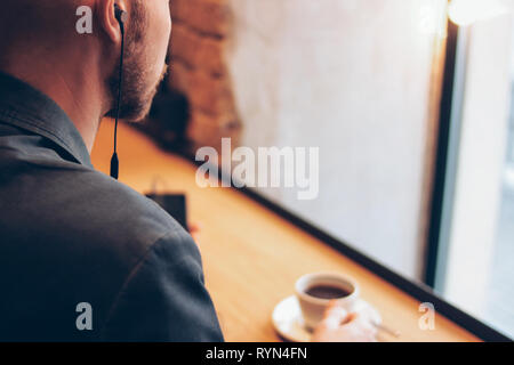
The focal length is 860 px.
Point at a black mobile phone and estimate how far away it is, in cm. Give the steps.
Position in the image: (173, 205)
Opposite edges: (146, 194), (187, 228)
Size in the image = sqrt((187 - 146)^2 + (228 - 194)^2) = 53 px
Actual size ≈ 8.4 cm
Depth = focal length * actual size / size in the image = 860 * 8.4 / 53 = 136.3 cm
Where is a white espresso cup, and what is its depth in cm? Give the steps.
Position in the image: (323, 294)
Opposite edges: (299, 303), (356, 284)
Size in the image = sqrt((356 - 299)^2 + (303 - 284)^2) = 60 px
Actual size ≈ 7.9 cm
Depth = focal length * actual size / size in the image = 860 * 7.9 / 60 = 113.2 cm
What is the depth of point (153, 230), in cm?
84.2
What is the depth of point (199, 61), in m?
1.836
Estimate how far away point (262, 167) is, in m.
1.923
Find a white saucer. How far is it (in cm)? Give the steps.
Position in the image: (296, 323)
Opposite edges: (273, 322), (377, 311)
Size in the image = sqrt((377 - 273)^2 + (322 - 311)^2) = 105 px
Actual size ≈ 14.0 cm
Depth = focal length * actual size / size in the image = 860 * 14.0 / 105 = 114.7 cm
